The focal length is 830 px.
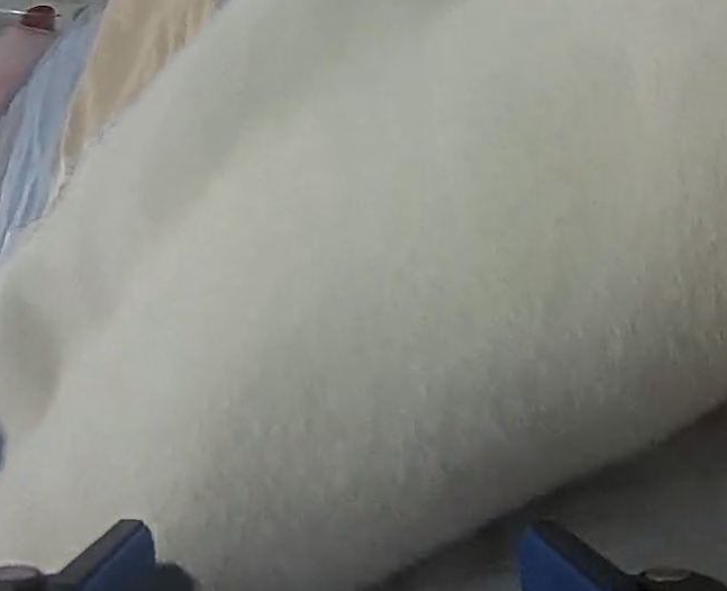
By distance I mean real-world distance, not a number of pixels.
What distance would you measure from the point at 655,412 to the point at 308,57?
0.151 meters

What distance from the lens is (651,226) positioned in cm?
14.3

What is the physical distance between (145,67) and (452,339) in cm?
55.1

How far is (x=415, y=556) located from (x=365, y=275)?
0.220ft

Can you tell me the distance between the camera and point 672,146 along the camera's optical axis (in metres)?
0.143

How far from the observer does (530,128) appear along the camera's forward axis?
0.167 meters

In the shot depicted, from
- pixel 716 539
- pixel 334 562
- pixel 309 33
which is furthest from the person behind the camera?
pixel 309 33

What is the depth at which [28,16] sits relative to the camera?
1855 mm

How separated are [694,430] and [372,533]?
77mm

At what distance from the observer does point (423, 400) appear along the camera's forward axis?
0.172m

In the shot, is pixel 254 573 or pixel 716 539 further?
pixel 254 573

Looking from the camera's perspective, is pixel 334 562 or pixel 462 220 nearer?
pixel 462 220

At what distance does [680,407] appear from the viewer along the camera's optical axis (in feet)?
0.497

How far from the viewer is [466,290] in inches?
6.55

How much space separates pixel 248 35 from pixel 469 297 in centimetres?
14.4

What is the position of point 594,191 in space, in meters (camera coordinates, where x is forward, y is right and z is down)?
(0.153, 0.043, -0.020)

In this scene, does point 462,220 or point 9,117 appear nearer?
point 462,220

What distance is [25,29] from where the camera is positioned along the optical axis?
5.965 feet

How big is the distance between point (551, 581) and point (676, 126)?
0.083m

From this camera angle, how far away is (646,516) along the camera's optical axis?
0.173m

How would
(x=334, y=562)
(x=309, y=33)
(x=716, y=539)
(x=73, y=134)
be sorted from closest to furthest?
(x=716, y=539), (x=334, y=562), (x=309, y=33), (x=73, y=134)

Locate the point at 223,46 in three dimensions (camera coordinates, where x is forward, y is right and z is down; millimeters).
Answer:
(273, -47, -85)

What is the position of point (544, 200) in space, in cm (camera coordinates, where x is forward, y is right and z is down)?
(16.0, 3.5, -1.9)
